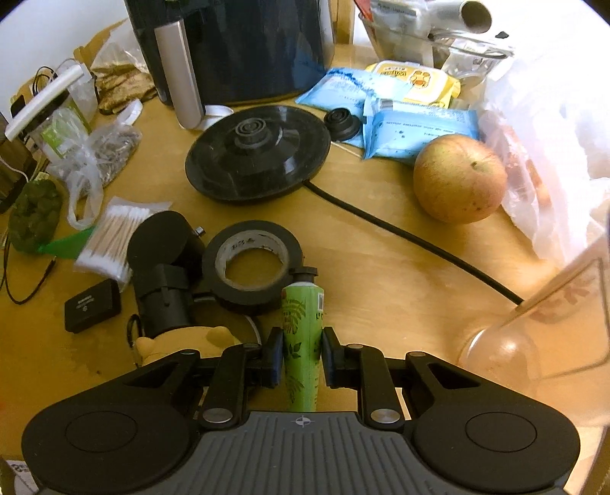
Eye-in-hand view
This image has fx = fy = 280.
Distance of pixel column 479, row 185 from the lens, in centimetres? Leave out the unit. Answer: 17.6
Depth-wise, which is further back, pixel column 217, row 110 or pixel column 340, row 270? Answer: pixel column 217, row 110
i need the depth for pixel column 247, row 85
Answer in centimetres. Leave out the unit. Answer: 28.2
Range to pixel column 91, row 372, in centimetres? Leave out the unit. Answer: 18.6
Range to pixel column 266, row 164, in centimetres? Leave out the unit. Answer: 24.6
